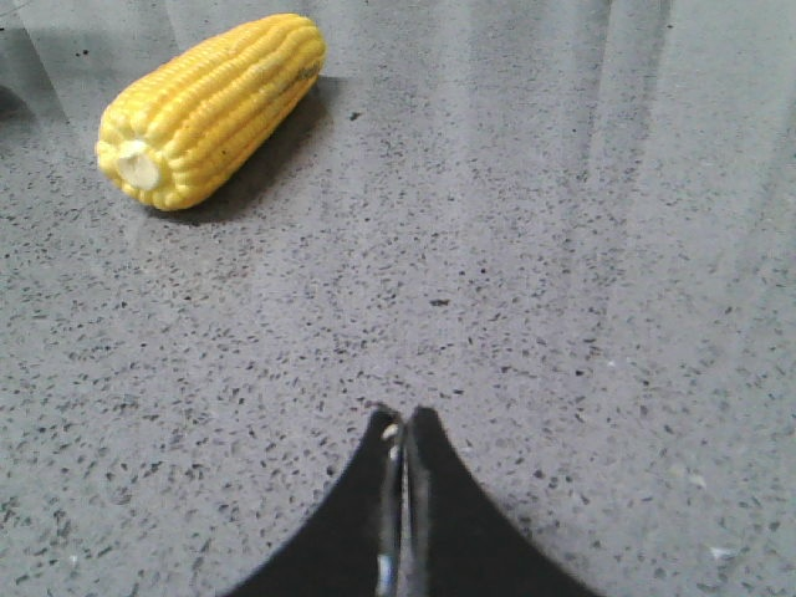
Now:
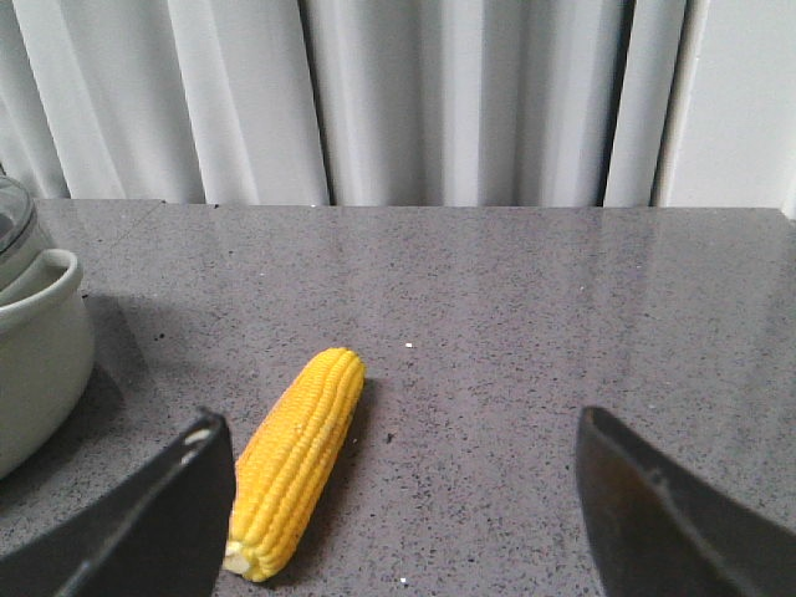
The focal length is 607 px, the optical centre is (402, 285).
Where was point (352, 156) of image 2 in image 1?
out of view
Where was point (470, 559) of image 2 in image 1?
[450, 198]
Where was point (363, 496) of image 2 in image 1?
[319, 157]
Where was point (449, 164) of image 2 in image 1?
out of view
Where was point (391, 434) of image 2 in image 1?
[356, 113]
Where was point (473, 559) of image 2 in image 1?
[453, 198]
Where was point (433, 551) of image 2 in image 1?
[403, 194]
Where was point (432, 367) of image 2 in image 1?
[410, 68]
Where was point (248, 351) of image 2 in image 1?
hidden
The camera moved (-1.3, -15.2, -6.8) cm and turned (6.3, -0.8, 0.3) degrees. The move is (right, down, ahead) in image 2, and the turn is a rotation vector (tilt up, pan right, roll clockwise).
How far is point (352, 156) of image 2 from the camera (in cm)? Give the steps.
Match in image 1: out of view, so can't triangulate
Depth by eye ≈ 67.8 cm
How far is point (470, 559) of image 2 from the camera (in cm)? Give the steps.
Match in image 1: (450, 198)
Lens distortion: small
Without the rotation = (450, 198) rotated by (-6.3, 0.8, -0.3) degrees = (458, 265)
Parallax in y = 265 - 559 = -294 px
Pixels from centre = 265 - 285 = -20 px
Depth = (focal length * move down - pixels from centre * move ahead) / parallax = (607 * (-15.2) - (-20) * (-6.8)) / (-294) = (-9226.4 - 136) / (-294) = -9362.4 / (-294) = 31.8 cm
